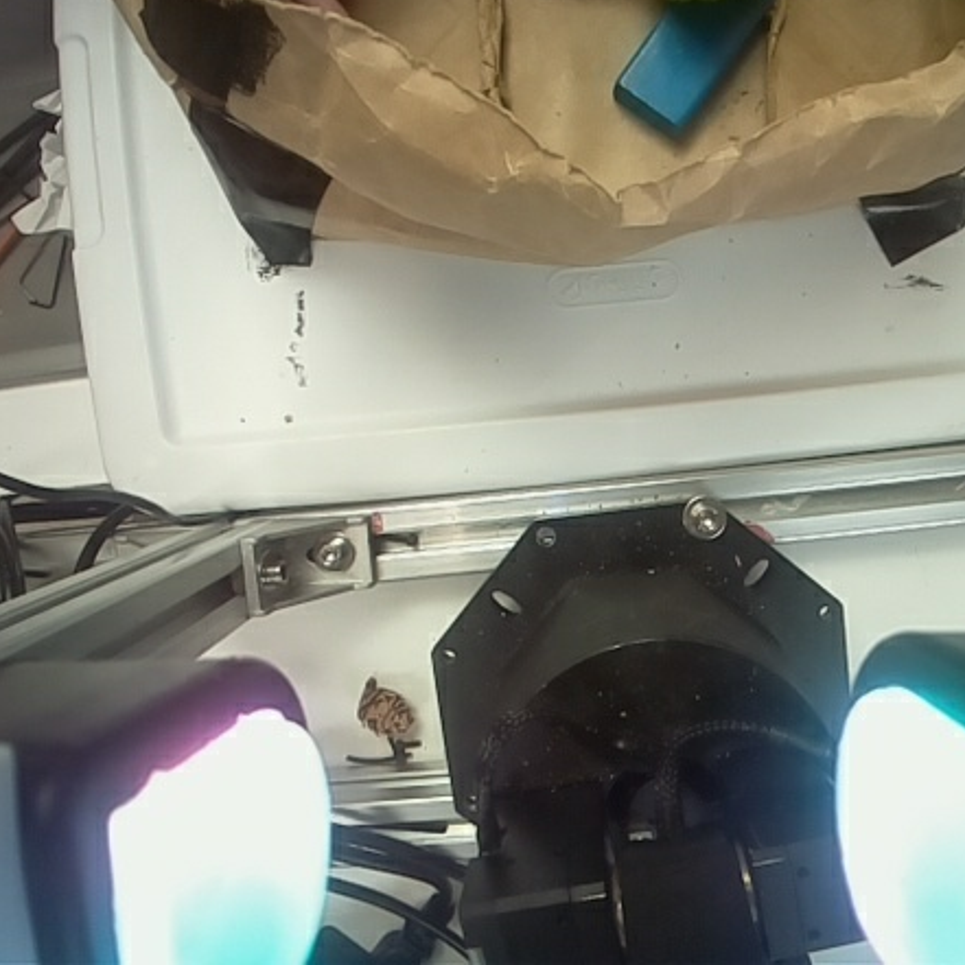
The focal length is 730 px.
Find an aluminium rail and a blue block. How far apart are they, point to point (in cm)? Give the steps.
Aluminium rail: at (460, 548), depth ≈ 27.1 cm
Blue block: at (694, 55), depth ≈ 25.4 cm
Offset in the image plane ≈ 19.7 cm
Depth offset = 27.1 - 25.4 = 1.7 cm
Distance = √(offset in the image plane² + depth offset²) = √(19.7² + 1.7²) = 19.8 cm
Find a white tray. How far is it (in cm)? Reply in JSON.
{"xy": [653, 340], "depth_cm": 26.9}
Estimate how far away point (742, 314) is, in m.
0.268
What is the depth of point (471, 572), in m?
0.273
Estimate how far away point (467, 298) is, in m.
0.272
